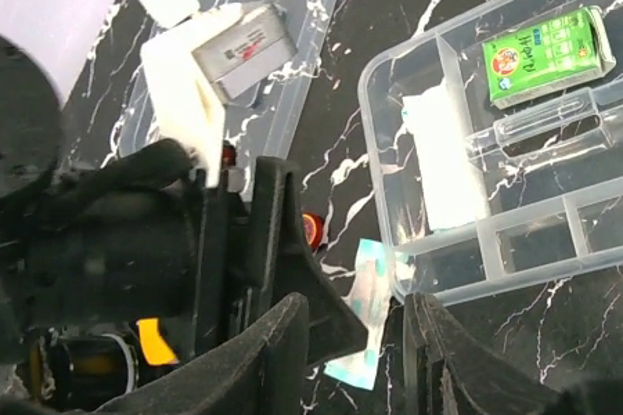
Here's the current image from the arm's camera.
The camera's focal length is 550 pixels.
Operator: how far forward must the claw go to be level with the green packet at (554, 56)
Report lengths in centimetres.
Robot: 16.5 cm
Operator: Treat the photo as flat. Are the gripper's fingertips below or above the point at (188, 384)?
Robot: above
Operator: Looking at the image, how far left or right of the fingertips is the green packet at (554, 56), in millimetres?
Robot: 97 mm right
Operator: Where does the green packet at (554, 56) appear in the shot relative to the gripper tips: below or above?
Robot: above
